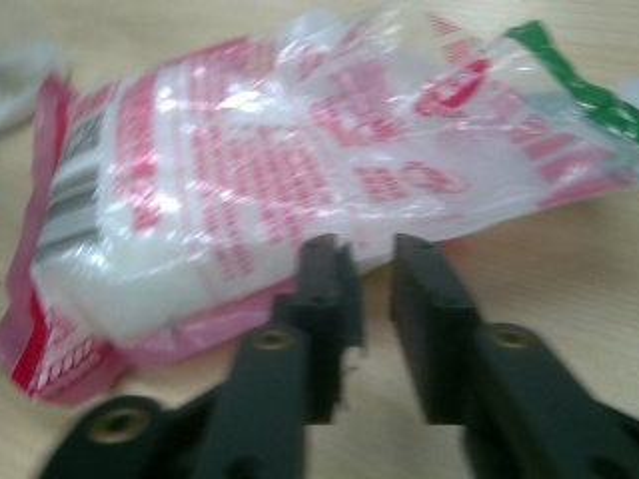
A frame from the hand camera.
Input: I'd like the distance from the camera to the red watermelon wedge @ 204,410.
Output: I can't see the red watermelon wedge here.
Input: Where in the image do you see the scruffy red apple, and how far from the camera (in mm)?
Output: No scruffy red apple in view, so I can't say.
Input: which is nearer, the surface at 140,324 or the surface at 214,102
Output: the surface at 140,324
